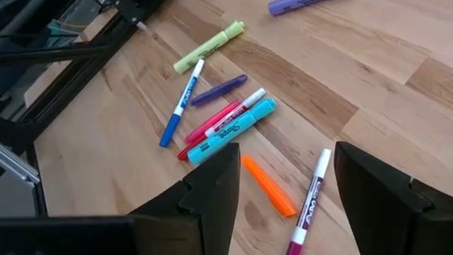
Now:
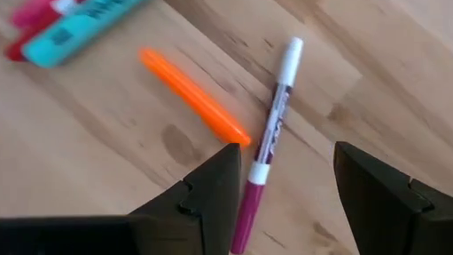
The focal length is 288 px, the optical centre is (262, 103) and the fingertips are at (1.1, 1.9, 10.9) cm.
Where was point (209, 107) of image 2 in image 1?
[273, 190]
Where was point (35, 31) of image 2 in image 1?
[193, 145]
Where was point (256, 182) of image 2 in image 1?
[296, 241]
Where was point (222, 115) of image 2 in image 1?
[280, 195]
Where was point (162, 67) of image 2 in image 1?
[251, 165]
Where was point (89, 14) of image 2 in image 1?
[219, 136]
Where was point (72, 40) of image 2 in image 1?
[209, 149]
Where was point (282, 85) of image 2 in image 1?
[316, 176]
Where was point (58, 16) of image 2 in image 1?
[205, 137]
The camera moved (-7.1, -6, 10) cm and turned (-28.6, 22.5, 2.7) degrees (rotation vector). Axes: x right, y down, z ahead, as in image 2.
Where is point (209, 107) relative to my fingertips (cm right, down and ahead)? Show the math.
In image 1: (273, 190)
Lens distortion: small
Without the rotation = (273, 190) rotated by (28.6, -22.5, -2.7) degrees = (155, 44)
Shift in y = 44 − 107 = -63 px
Pixels from centre = 44 − 103 = -59 px
Depth = (focal length × move down − pixels from centre × move ahead) ÷ shift = (288 × (-6) − (-59) × 10) ÷ (-63) = (-1728 − (-590)) ÷ (-63) = -1138 ÷ (-63) = 18.1 cm
Right of the camera = (x − centre x) × depth ÷ focal length = (209 − 262) × 18.1 ÷ 288 = -3.3 cm
Down from the camera = (y − centre y) × depth ÷ focal length = (107 − 103) × 18.1 ÷ 288 = 0.3 cm
Offset = (right, down, depth) − fingertips = (-3.3, 0.3, 18.1) − (1.1, 1.9, 10.9) = (-4.4, -1.6, 7.2) cm
Would closing now pinch that exact spot? no
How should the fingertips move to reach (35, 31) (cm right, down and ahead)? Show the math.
In image 1: (193, 145)
Lens distortion: small
Without the rotation = (193, 145) rotated by (28.6, -22.5, -2.7) degrees = (41, -5)
Shift in y = -5 − 31 = -36 px
Pixels from centre = -5 − 103 = -108 px
Depth = (focal length × move down − pixels from centre × move ahead) ÷ shift = (288 × (-6) − (-108) × 10) ÷ (-36) = (-1728 − (-1080)) ÷ (-36) = -648 ÷ (-36) = 18.0 cm
Right of the camera ≈ -14.4 cm
Down from the camera ≈ -4.6 cm
Offset = (right, down, depth) − fingertips = (-14.4, -4.6, 18.0) − (1.1, 1.9, 10.9) = (-15.5, -6.5, 7.1) cm
Would closing now pinch that exact spot? no
